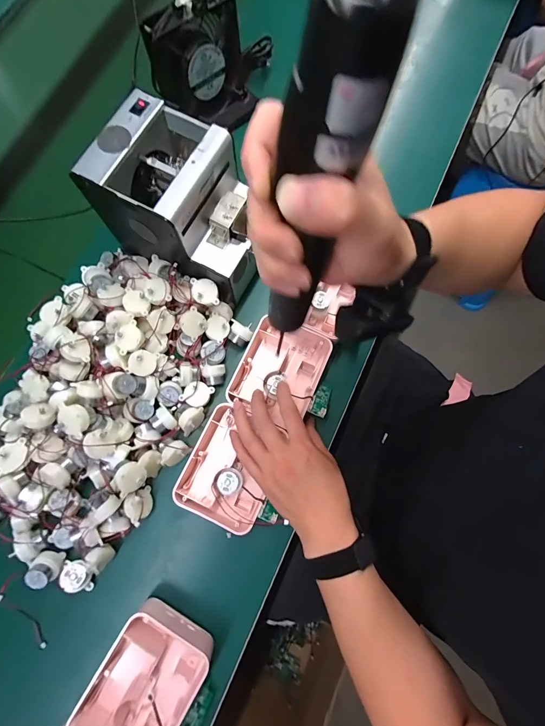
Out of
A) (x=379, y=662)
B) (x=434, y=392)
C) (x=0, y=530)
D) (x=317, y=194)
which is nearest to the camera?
(x=317, y=194)

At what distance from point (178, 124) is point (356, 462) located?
467 millimetres

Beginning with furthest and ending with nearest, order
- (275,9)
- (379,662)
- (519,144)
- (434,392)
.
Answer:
(275,9), (519,144), (434,392), (379,662)

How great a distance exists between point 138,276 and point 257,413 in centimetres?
23.0

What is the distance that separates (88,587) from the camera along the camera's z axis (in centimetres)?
35.9

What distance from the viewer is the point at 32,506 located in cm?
35.3

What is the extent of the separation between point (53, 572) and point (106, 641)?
9.7 centimetres

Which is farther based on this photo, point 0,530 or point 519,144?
point 519,144

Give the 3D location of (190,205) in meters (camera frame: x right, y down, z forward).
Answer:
(-0.087, -0.166, 0.346)

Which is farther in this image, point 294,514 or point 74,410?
point 74,410

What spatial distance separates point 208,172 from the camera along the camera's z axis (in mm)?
353

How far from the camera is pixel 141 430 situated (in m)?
0.39

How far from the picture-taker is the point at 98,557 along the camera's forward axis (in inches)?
13.88

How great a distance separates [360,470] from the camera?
427 millimetres

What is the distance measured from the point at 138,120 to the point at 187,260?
0.14 metres

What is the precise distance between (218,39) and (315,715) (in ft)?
4.79

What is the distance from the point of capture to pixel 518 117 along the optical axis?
70.4cm

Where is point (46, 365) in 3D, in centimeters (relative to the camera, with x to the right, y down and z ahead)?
(-28.7, 0.6, 40.8)

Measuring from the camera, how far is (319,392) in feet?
1.33

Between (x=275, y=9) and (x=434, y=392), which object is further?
(x=275, y=9)

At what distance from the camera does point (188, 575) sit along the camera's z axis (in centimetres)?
38.4

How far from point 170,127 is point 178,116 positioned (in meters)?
0.02

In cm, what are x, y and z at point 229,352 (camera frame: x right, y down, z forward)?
(-5.9, -1.3, 44.0)
